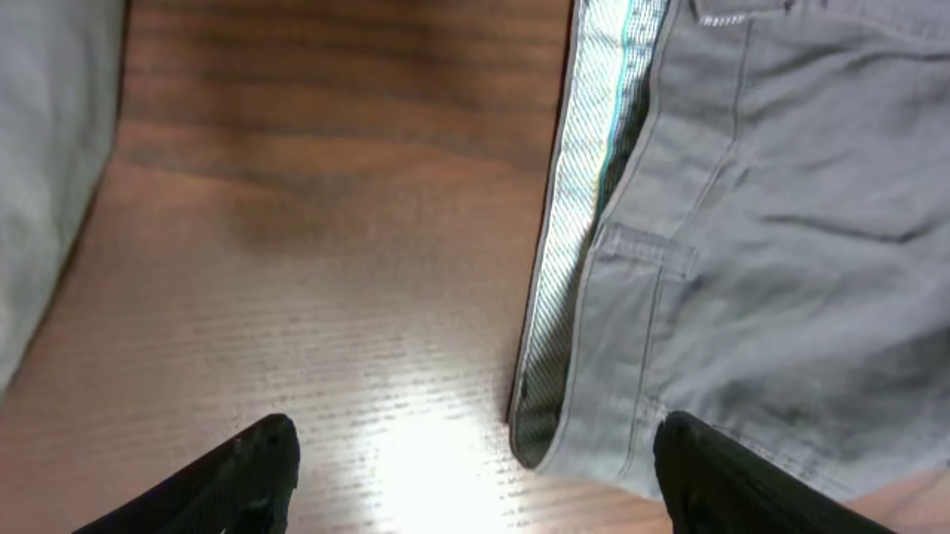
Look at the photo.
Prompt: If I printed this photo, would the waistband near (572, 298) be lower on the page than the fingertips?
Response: No

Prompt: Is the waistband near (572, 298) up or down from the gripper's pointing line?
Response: Down

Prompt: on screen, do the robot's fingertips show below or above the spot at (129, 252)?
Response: Below

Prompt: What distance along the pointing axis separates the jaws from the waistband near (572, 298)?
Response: 10.8 centimeters

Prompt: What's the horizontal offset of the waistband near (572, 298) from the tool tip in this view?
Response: Right: 4.1 centimeters

